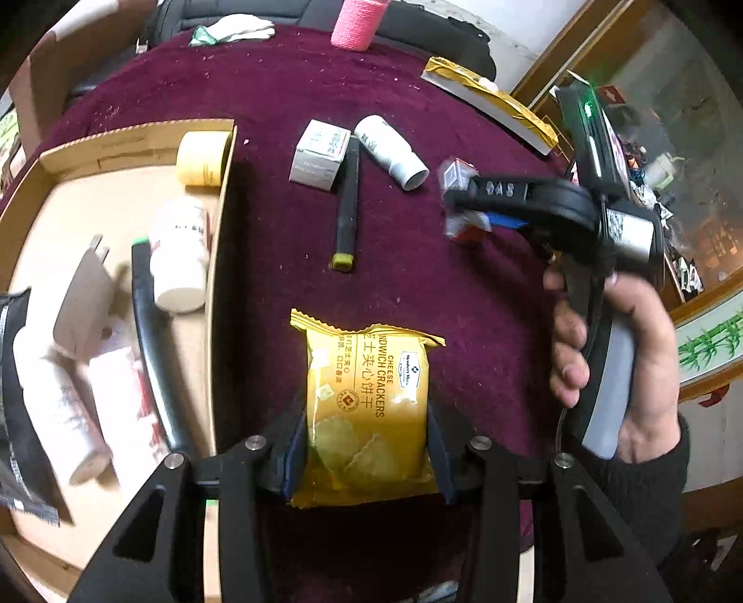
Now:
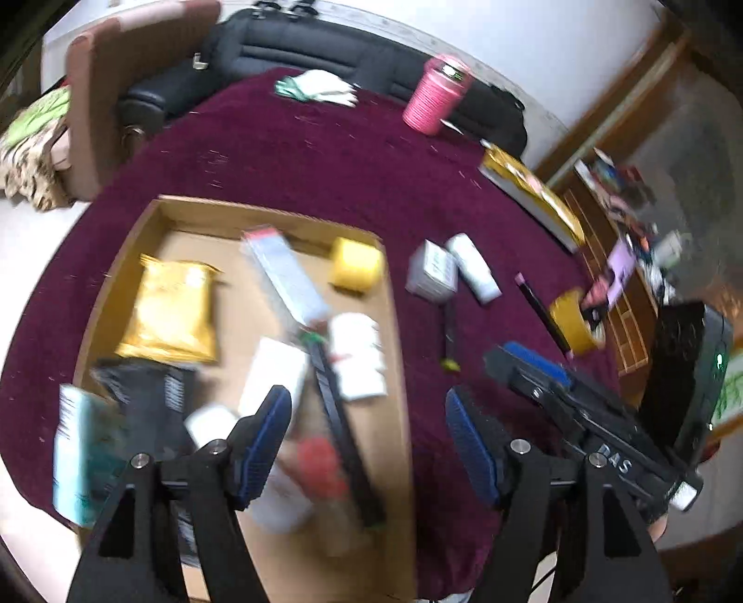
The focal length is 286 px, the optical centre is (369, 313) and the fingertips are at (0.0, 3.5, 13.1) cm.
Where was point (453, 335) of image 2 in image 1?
[345, 220]
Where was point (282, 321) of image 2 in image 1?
[124, 235]
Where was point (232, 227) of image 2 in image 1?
[97, 160]
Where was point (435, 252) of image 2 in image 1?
[319, 126]
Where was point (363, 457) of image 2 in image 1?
[183, 384]
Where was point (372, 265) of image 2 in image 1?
[220, 150]
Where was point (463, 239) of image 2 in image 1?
[373, 119]
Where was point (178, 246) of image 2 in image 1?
[57, 195]
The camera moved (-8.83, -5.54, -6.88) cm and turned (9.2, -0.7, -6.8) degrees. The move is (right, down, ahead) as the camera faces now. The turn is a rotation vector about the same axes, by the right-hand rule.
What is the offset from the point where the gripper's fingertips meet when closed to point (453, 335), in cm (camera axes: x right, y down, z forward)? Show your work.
Same point in image 1: (345, 220)
Lens distortion: small
Corrected for the turn = (345, 220) rotated by (-9.2, 0.7, 6.8) degrees = (357, 267)
Disparity in x = 357 - 453 = -96 px
Pixels from centre = 357 - 369 = -12 px
Depth = (focal length * move right - pixels from centre * move ahead) / disparity = (286 * (-8.83) - (-12) * (-6.88)) / (-96) = (-2525.38 - 82.56) / (-96) = -2607.94 / (-96) = 27.2 cm
Right of the camera ~ 8.3 cm
Down from the camera ~ 2.2 cm
From the fingertips = (right, down, depth) - fingertips = (8.3, 2.2, 27.2) - (0.0, 3.5, 13.1) = (8.3, -1.3, 14.1) cm
Between the fingers? no
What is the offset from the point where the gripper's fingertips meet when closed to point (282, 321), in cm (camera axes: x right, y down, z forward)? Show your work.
Same point in image 1: (124, 235)
Lens distortion: too large to triangulate
Depth ~ 21.0 cm
Right of the camera ~ -6.6 cm
Down from the camera ~ 0.6 cm
From the fingertips = (right, down, depth) - fingertips = (-6.6, 0.6, 21.0) - (0.0, 3.5, 13.1) = (-6.6, -2.9, 7.9) cm
Between the fingers? no
